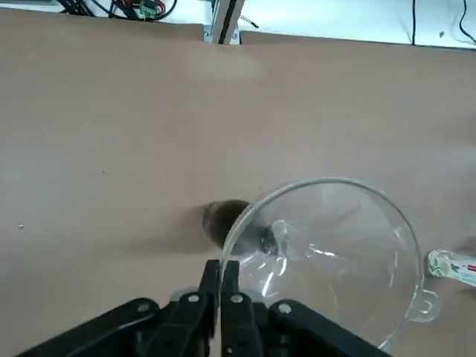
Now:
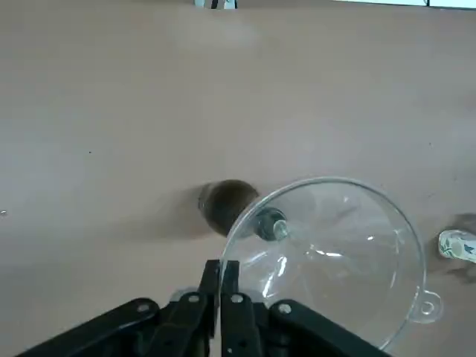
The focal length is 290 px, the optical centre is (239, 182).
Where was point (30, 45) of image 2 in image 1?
[53, 75]
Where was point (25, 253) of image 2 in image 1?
[38, 266]
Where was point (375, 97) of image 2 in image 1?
[367, 125]
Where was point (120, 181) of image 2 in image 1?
[130, 199]
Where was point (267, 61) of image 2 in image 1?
[267, 91]
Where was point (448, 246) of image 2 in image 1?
[437, 265]
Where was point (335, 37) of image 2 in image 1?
[330, 71]
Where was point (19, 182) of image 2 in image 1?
[36, 199]
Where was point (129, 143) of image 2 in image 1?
[139, 164]
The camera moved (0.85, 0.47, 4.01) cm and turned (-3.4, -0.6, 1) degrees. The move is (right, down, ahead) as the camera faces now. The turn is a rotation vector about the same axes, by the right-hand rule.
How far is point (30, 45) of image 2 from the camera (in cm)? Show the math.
Same point in image 1: (53, 75)
Lens distortion: small
Without the rotation = (53, 75) rotated by (3.4, 0.6, -1) degrees = (51, 59)
Shift in x = 51 - 30 = 21 px
Pixels from centre = 51 - 239 = -188 px
Depth = (focal length · move right - pixels from centre · move ahead) / shift = (290 · 0.85 - (-188) · 4.01) / 21 = (246.5 - (-753.88)) / 21 = 1000.38 / 21 = 47.6 cm
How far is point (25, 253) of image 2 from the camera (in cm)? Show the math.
Same point in image 1: (38, 266)
Lens distortion: small
Without the rotation = (38, 266) rotated by (3.4, 0.6, -1) degrees = (47, 250)
Shift in x = 47 - 25 = 22 px
Pixels from centre = 47 - 239 = -192 px
Depth = (focal length · move right - pixels from centre · move ahead) / shift = (290 · 0.85 - (-192) · 4.01) / 22 = (246.5 - (-769.92)) / 22 = 1016.42 / 22 = 46.2 cm
